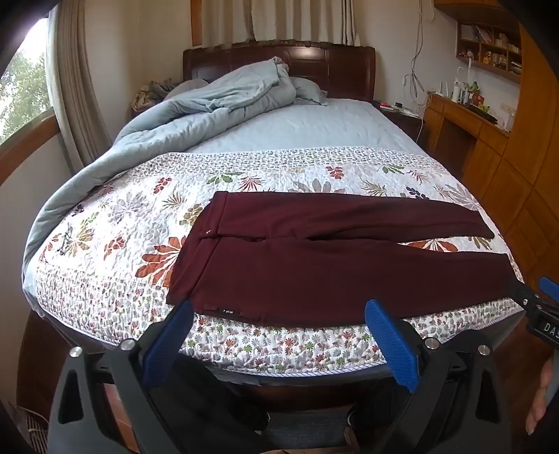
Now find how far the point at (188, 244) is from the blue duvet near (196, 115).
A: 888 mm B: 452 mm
A
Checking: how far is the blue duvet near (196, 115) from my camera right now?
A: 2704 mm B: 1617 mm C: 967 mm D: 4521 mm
C
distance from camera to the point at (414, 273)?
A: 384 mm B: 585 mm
A
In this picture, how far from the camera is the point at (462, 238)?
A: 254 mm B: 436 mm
B
